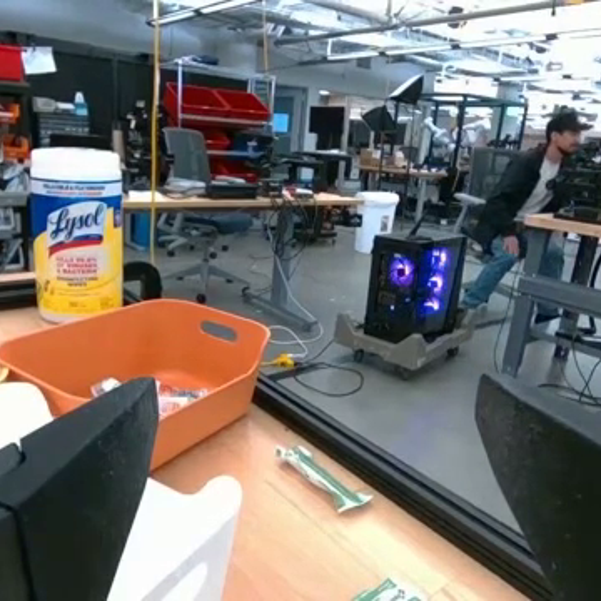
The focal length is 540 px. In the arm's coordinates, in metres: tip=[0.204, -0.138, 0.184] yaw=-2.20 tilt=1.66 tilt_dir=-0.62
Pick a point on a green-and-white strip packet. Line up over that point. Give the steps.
Green-and-white strip packet: pixel (296, 456)
Going straight down, the gripper lands: below the image
Error right in the image ≈ 0.026 m
Error up in the image ≈ 0.285 m
Image right, in the arm's axes = (cos(yaw), sin(yaw)) = (cos(-2.20), sin(-2.20)) = (-0.589, -0.808)
Image up, in the arm's axes = (-sin(yaw), cos(yaw)) = (0.808, -0.589)
Move = error right × image right + error up × image up = 0.026 × (-0.589, -0.808) + 0.285 × (0.808, -0.589) = (0.215, -0.189) m
New position = tip + move = (0.204, -0.138) + (0.215, -0.189) = (0.419, -0.327) m
Distance to move = √(0.215² + (-0.189)²) = 0.286 m
Lined up already (within 0.02 m)? 0.286 ≥ 0.02, so no
